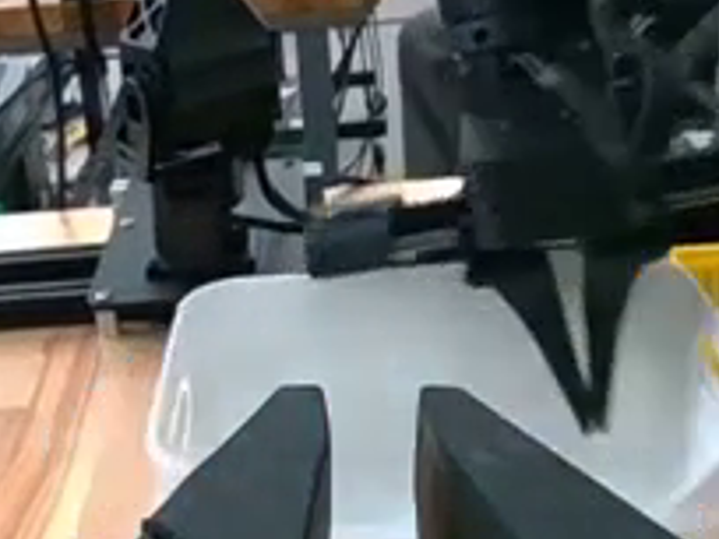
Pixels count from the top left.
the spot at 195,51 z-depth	612 millimetres
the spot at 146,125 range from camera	628 millimetres
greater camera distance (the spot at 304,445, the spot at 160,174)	The spot at 160,174
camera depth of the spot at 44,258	712 millimetres
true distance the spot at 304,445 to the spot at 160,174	571 millimetres
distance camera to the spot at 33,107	1947 millimetres
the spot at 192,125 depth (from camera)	632 millimetres
